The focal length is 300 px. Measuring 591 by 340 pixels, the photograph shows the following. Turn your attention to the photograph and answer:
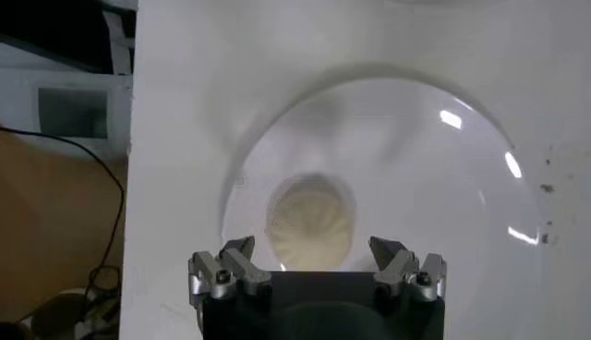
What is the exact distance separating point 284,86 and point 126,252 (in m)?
0.227

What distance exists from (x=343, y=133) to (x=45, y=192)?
1.084 metres

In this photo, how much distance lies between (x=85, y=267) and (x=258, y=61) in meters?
1.013

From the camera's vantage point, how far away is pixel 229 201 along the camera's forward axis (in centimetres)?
27.9

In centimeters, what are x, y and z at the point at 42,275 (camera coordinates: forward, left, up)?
(95.5, 81.6, -33.2)

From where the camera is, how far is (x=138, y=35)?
300 mm

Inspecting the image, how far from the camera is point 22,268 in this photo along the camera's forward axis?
3.120 feet

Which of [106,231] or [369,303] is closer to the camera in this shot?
[369,303]

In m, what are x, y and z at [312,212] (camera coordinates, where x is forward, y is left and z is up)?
(0.301, -0.014, -0.040)

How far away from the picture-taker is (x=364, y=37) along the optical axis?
0.314m

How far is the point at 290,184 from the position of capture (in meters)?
0.296

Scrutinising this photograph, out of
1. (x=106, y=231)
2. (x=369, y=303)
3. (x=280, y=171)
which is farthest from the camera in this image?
(x=106, y=231)

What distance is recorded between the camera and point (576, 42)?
1.082 ft

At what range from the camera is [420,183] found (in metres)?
0.312

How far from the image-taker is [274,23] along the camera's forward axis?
1.009 ft

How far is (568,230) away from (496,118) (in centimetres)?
14.8

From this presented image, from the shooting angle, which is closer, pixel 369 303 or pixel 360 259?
pixel 369 303

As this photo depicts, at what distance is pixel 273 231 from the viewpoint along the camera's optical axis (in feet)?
0.967

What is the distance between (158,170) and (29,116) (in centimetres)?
72.6

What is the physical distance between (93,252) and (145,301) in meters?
0.853

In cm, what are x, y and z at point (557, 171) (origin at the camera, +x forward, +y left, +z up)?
(33.0, -28.5, 0.0)

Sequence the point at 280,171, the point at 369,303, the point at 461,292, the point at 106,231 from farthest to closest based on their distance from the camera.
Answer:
the point at 106,231 → the point at 461,292 → the point at 280,171 → the point at 369,303

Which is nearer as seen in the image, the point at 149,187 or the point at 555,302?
the point at 149,187
